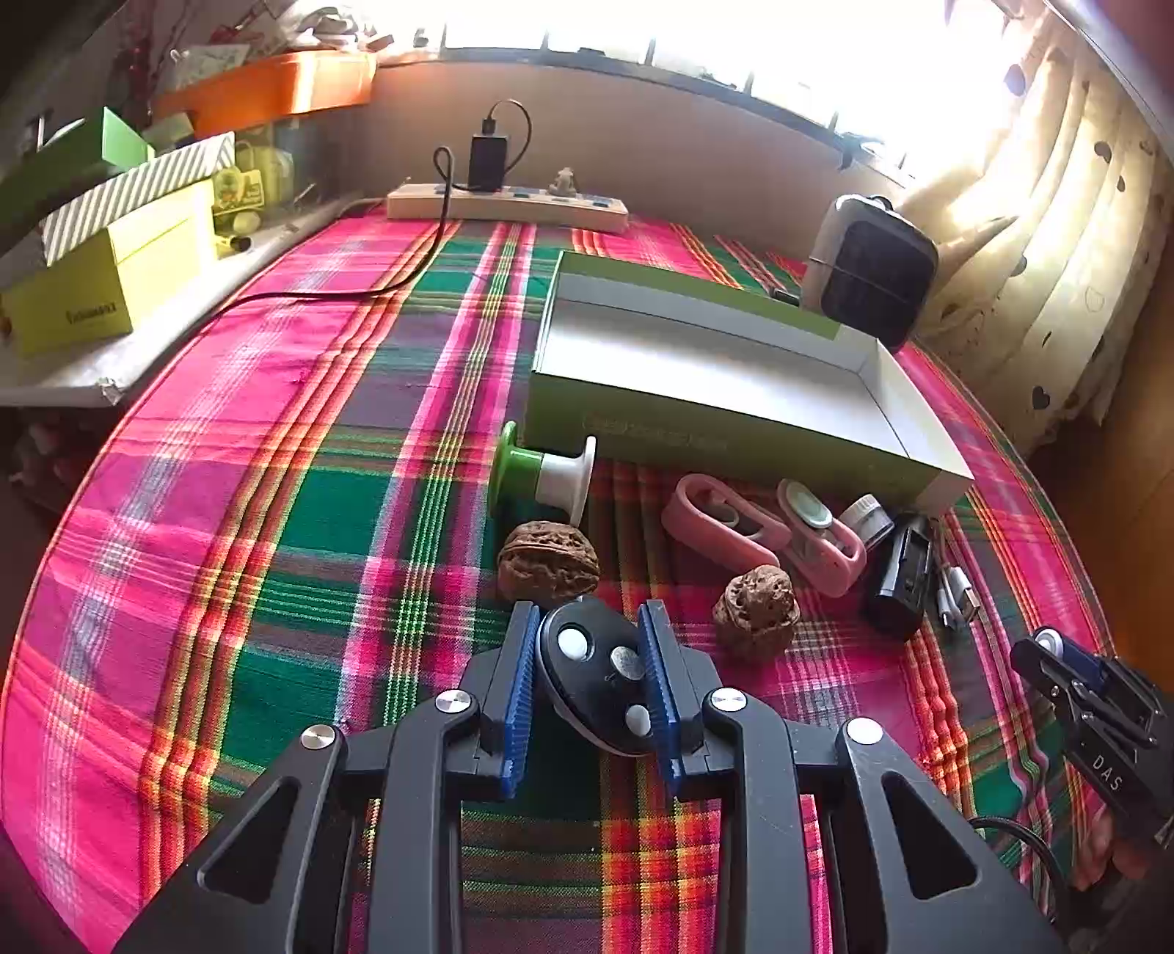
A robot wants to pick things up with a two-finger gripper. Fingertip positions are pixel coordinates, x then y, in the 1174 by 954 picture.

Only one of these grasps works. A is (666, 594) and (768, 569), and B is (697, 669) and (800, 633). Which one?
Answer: B

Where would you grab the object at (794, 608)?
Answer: [[698, 591], [790, 660]]

